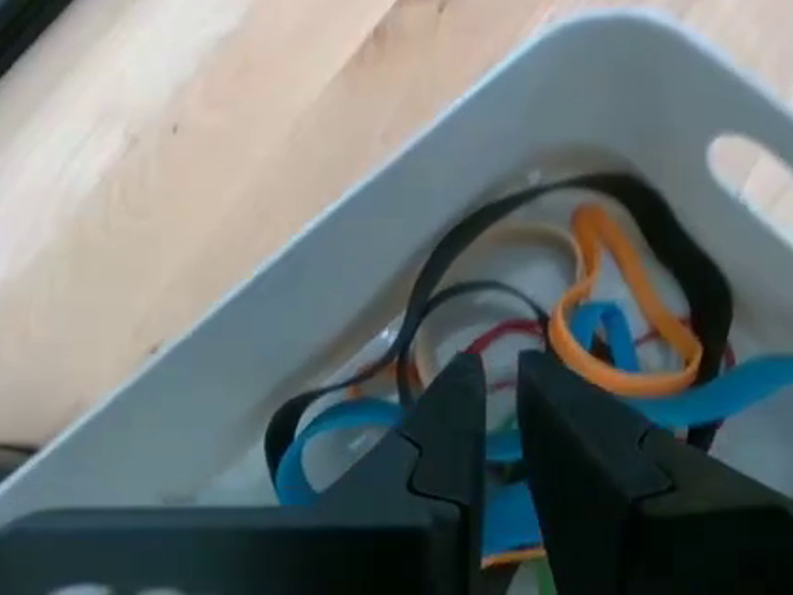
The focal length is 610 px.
alignment move for the shallow light grey plastic bin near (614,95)? Roughly is fine.
=> Move the gripper 3 cm right and 4 cm up.
Tell me how much farther the gripper must advance to line up with the shallow light grey plastic bin. Roughly is fine.
=> About 6 cm.
